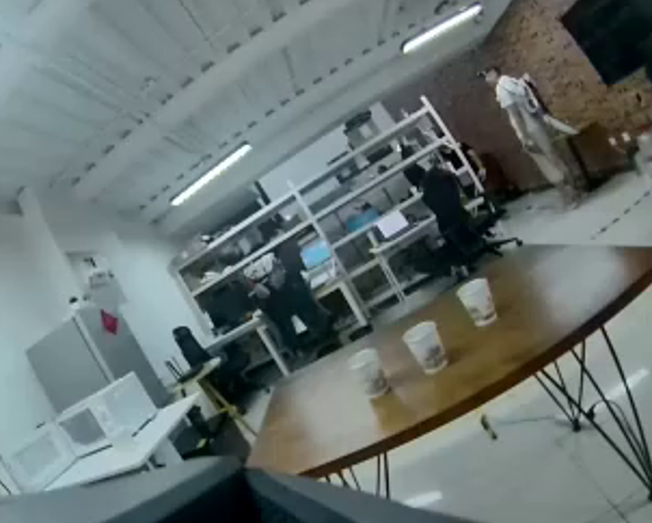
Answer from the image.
The cups at (x=426, y=349) is how far from the camera?
a) 2.2 feet
b) 1.3 feet
Answer: a)
The point at (x=48, y=465) is how far from the camera?
a) 1.9 feet
b) 3.2 feet
Answer: b)
The point at (x=331, y=284) is how far from the camera?
a) 10.1 feet
b) 20.4 feet
c) 5.0 feet
Answer: a)
The point at (x=115, y=424) is how far from the camera?
a) 1.8 feet
b) 3.7 feet
Answer: b)
The point at (x=262, y=16) is how far from the camera?
a) 7.8 feet
b) 12.3 feet
Answer: a)
The point at (x=70, y=316) is how far from the camera?
a) 5.0 feet
b) 3.3 feet
Answer: a)
